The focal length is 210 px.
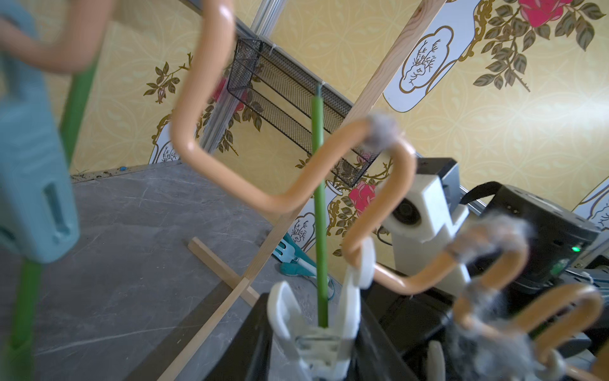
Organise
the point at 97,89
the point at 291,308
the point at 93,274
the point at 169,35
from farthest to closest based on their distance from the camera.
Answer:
the point at 169,35
the point at 97,89
the point at 93,274
the point at 291,308

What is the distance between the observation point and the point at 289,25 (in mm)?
615

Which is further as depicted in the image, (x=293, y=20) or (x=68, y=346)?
(x=293, y=20)

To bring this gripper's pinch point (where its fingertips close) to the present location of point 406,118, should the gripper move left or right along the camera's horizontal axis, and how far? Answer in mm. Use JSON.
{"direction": "right", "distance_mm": 277}

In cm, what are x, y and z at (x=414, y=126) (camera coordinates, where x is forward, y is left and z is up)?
(58.5, -29.9, 14.9)

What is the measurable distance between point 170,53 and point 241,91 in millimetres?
224

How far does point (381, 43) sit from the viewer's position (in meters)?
0.57

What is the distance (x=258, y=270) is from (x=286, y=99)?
1.463 feet

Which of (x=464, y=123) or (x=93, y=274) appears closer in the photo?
(x=93, y=274)

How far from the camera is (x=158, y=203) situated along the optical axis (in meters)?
0.48

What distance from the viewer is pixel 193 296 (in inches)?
14.66

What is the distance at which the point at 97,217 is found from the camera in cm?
37.8

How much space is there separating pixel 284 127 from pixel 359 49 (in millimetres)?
292

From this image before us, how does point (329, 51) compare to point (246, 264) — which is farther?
point (329, 51)

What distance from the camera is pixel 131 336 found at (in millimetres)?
287

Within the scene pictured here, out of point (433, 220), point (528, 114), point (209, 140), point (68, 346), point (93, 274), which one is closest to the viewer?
point (433, 220)

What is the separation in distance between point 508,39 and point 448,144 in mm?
250

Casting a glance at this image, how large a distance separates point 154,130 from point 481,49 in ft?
2.71

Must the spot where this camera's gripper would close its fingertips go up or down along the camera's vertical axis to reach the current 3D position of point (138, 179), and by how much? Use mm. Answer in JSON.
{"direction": "up", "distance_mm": 61}

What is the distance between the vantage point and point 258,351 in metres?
0.07

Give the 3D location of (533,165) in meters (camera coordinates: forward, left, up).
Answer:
(0.533, -0.571, 0.044)

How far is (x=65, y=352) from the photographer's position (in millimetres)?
244

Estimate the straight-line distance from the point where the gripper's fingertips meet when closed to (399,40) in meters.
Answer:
0.30

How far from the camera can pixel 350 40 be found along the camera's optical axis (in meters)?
0.59

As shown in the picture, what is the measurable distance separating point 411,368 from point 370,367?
0.08 m

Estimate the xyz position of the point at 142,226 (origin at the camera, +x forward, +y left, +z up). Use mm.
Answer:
(414, 319, -77)

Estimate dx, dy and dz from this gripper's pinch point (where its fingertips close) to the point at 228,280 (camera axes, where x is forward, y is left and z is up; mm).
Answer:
(330, 154, -130)
